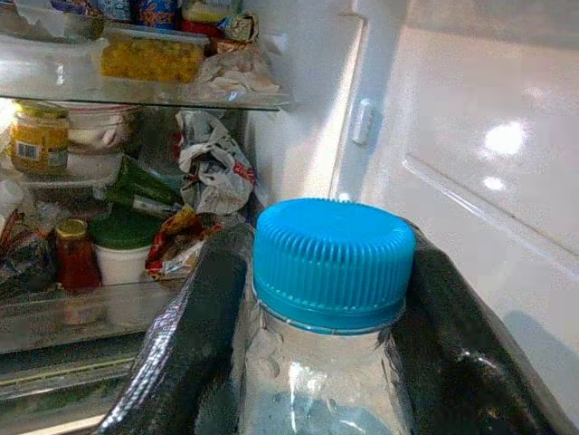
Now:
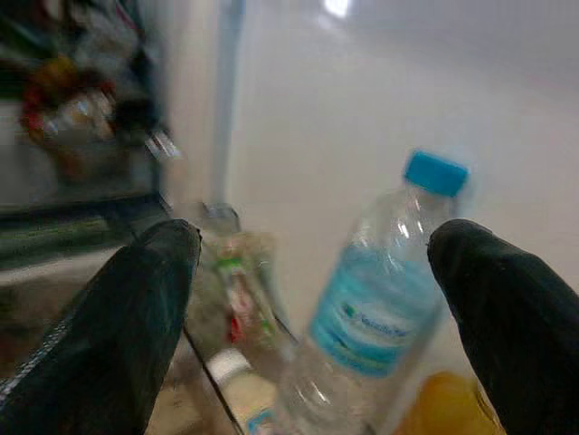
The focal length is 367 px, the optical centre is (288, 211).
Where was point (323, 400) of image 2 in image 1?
out of view
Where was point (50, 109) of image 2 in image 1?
[169, 253]
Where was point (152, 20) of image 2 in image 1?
[266, 171]
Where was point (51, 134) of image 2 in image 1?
[167, 275]
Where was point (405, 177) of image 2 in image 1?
out of view
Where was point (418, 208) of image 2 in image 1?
out of view
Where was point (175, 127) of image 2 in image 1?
hidden
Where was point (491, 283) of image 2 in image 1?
on the gripper
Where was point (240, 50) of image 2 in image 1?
hidden
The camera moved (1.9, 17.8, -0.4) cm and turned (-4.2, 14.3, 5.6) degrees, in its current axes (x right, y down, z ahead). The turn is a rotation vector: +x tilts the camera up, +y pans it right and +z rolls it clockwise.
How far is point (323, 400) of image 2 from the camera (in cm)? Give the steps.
In image 1: out of view, so can't triangulate
Depth ≈ 23.3 cm
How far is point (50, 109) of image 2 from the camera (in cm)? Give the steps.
In image 1: (169, 253)
Lens distortion: small
With the camera's turn undone = (169, 253) rotated by (4.2, -14.3, -5.6) degrees = (62, 247)
Disparity in y = 247 − 109 = 138 px
Pixels from centre = 247 − 211 = 36 px
Depth = (focal length × move down − pixels from centre × move ahead) ÷ disparity = (367 × 17.8 − 36 × (-0.4)) ÷ 138 = (6532.6 − (-14.4)) ÷ 138 = 6547 ÷ 138 = 47.4 cm
